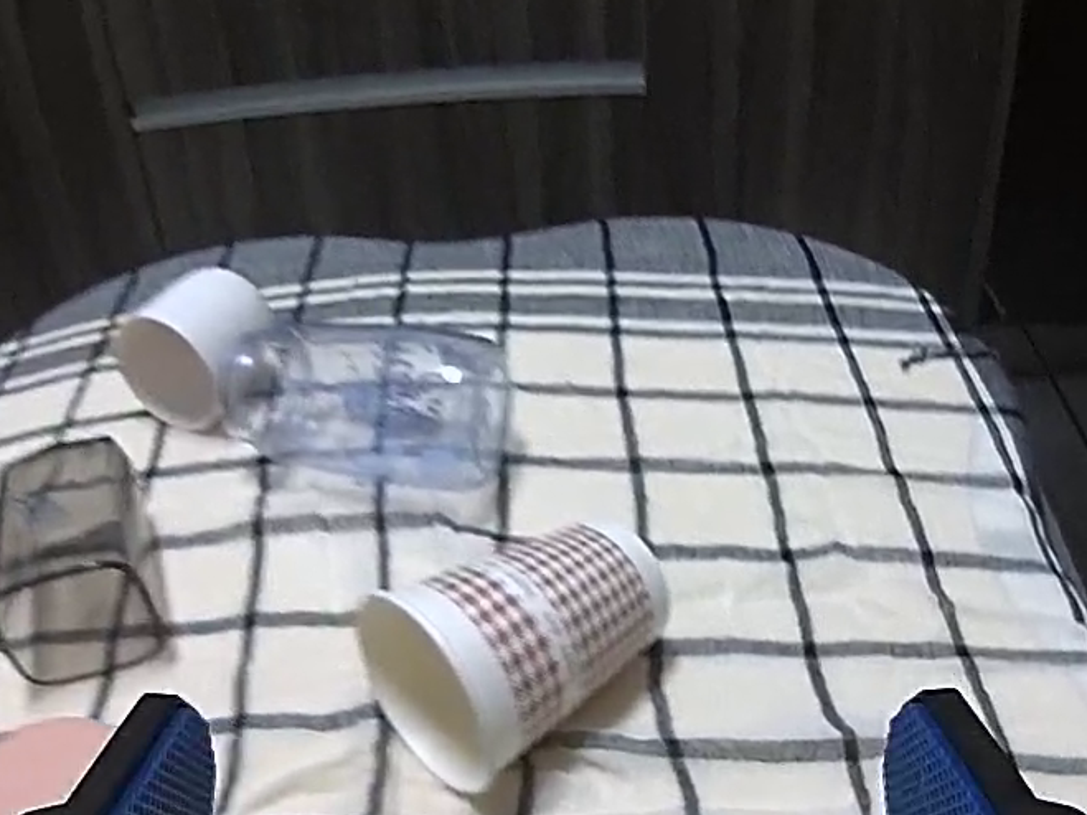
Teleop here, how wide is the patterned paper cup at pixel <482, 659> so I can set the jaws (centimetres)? The patterned paper cup at pixel <482, 659>: about 5.9 cm.
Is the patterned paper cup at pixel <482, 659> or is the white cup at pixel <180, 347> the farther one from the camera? Probably the white cup.
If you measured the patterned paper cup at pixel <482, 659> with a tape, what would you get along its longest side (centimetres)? I'd put the patterned paper cup at pixel <482, 659> at 10.8 cm.
